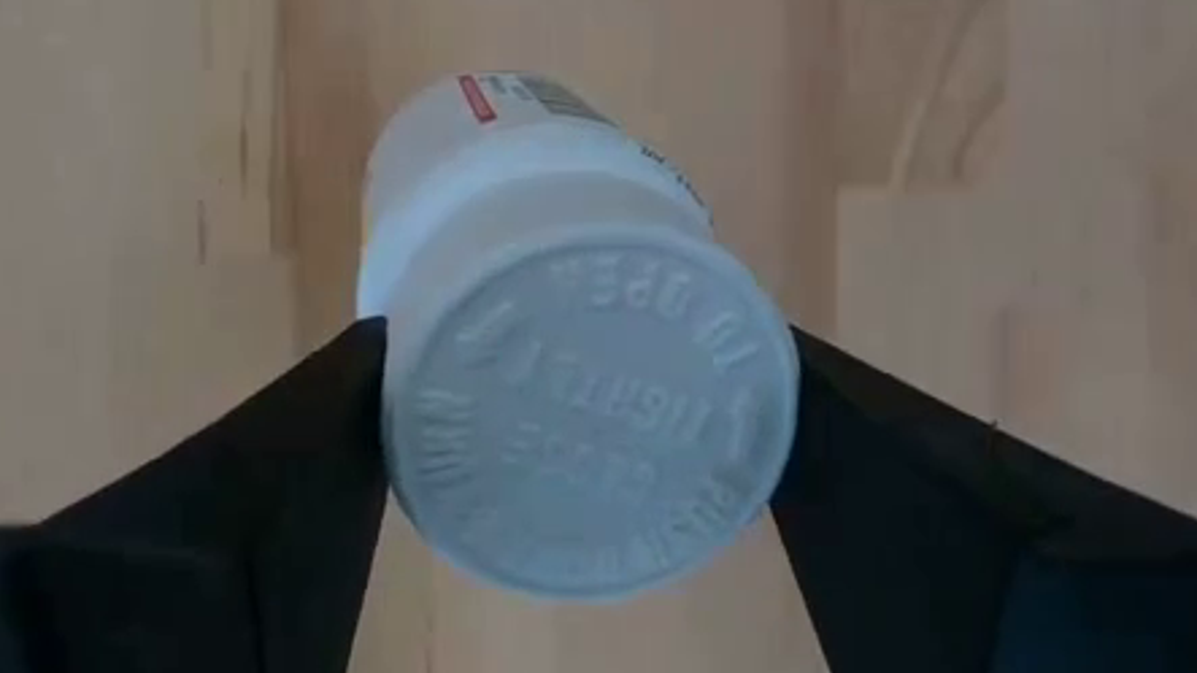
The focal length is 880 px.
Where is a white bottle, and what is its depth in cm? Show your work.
Location: (590, 374)
Opposite edges: (386, 364), (766, 295)
Span in the image = √((766 - 386)² + (364 - 295)²) = 386 px
True span ≈ 3.8 cm
Distance = focal length × true span / span in the image = 880 × 3.8 / 386 = 8.7 cm
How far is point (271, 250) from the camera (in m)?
0.210
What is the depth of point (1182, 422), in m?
0.245
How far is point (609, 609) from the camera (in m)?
0.228
